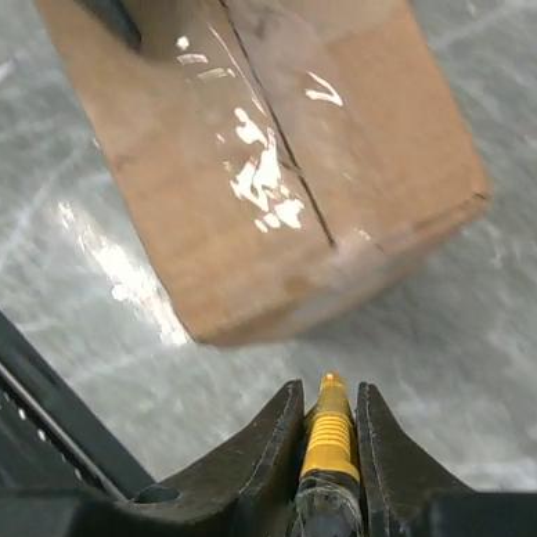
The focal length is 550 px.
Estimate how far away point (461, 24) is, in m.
0.374
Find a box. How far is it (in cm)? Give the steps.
Location: (291, 155)
Endpoints: (121, 187), (428, 51)
Size in the image = sqrt((428 - 121)^2 + (187 - 51)^2) = 336 px
Physical size ≈ 10.0 cm
Distance = focal length * physical size / size in the image = 550 * 10.0 / 336 = 16.4 cm
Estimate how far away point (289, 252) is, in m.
0.158
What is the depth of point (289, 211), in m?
0.158
